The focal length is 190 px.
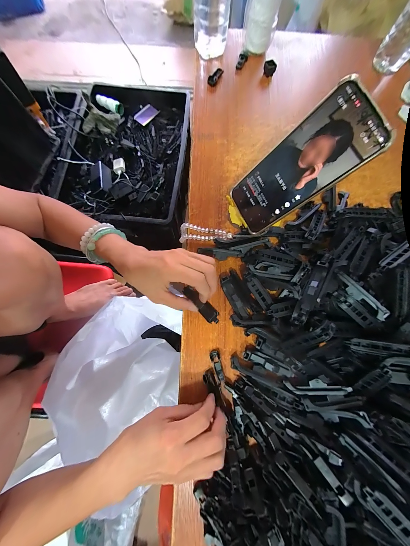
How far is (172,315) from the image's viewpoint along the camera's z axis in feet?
1.198

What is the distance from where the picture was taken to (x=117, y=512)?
1.002 ft

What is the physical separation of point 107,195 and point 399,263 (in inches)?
29.05

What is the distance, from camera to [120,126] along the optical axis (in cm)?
78.3

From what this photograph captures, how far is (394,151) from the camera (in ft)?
1.247

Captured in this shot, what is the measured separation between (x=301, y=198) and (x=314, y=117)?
3.18 inches

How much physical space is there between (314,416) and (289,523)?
10.1cm

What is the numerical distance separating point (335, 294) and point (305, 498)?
0.718 ft

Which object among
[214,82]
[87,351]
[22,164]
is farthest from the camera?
[22,164]

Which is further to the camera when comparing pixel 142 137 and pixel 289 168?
pixel 142 137

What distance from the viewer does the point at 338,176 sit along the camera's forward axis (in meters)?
0.204

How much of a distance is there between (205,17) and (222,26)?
0.044 metres

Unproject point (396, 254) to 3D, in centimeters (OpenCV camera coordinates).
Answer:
(24.5, -2.3, 24.2)

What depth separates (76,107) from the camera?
2.515ft

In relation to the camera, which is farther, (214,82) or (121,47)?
(121,47)

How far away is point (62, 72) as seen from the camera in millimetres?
1189

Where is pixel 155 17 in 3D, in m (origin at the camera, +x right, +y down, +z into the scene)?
(-0.351, -1.829, 1.351)

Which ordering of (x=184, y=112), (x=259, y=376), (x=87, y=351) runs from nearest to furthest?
(x=259, y=376), (x=87, y=351), (x=184, y=112)

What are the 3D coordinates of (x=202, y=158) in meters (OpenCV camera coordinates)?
(-0.005, -0.212, 0.351)

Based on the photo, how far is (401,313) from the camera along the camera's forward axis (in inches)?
8.93

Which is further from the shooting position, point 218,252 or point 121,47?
point 121,47

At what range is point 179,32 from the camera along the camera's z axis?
4.331 ft

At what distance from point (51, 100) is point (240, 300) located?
3.370 feet
